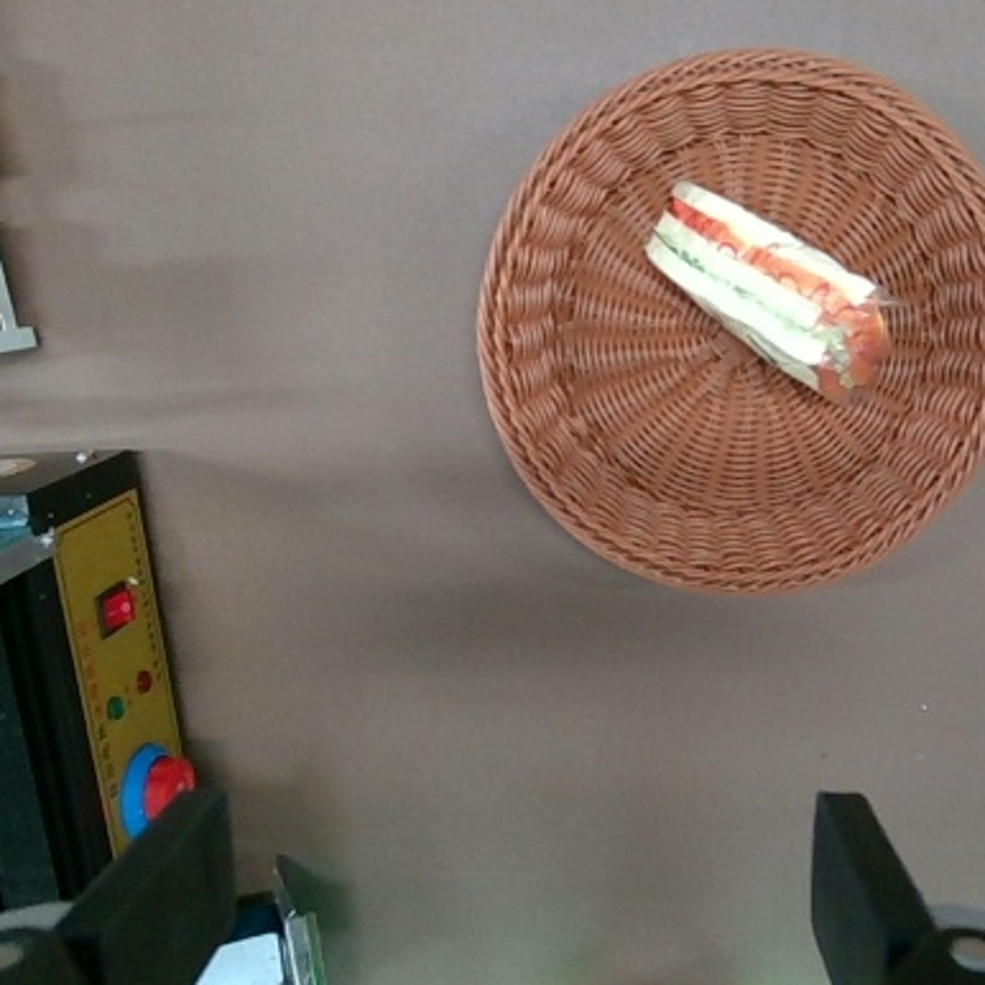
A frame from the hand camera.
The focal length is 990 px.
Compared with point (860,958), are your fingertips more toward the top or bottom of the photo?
Top

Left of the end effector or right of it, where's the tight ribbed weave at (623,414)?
Right

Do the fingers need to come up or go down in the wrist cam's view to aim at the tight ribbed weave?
Up

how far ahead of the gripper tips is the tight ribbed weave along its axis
Around 0.44 meters

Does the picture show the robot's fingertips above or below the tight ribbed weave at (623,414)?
Below

